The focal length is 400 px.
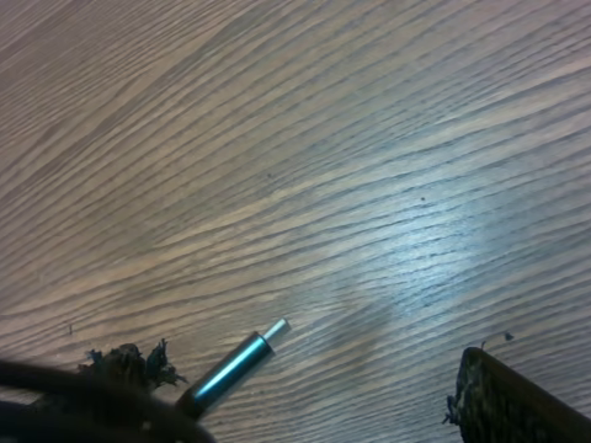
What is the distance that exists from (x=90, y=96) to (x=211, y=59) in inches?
3.96

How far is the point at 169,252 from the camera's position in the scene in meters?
0.245

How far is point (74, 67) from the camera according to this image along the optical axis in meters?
0.301

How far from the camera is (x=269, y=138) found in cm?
23.2

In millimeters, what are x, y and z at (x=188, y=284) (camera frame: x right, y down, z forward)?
(-62, 37, 236)

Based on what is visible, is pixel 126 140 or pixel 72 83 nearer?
pixel 126 140

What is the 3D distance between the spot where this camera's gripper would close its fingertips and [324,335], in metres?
0.111

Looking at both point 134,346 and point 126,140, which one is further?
point 126,140

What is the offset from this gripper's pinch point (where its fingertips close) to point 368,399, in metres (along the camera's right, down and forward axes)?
(0.032, 0.051, 0.095)

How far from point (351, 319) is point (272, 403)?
61mm

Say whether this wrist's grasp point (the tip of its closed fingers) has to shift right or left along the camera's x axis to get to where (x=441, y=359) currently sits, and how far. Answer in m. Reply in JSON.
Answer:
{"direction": "right", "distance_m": 0.064}

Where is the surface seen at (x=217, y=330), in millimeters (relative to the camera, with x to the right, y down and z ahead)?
(-43, 61, 225)

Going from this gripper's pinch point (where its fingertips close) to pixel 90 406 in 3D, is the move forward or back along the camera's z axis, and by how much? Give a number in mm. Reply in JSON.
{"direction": "back", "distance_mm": 27}

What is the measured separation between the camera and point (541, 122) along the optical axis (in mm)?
180

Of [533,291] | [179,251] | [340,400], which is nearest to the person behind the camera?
[533,291]

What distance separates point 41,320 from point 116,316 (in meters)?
0.065

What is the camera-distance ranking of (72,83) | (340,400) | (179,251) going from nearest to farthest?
(340,400) < (179,251) < (72,83)

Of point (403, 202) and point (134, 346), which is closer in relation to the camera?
point (403, 202)

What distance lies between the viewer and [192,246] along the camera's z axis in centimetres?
23.9

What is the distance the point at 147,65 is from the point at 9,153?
0.136 meters

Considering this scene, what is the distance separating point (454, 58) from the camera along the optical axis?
0.655ft

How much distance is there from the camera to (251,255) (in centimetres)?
22.4

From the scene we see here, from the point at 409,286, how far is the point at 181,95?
185 millimetres

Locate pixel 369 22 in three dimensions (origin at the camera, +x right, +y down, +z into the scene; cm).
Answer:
(4.2, -11.1, 22.0)

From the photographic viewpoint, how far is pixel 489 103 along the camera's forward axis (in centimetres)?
19.0

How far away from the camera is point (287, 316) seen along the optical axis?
0.693 feet

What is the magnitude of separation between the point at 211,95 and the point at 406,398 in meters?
0.204
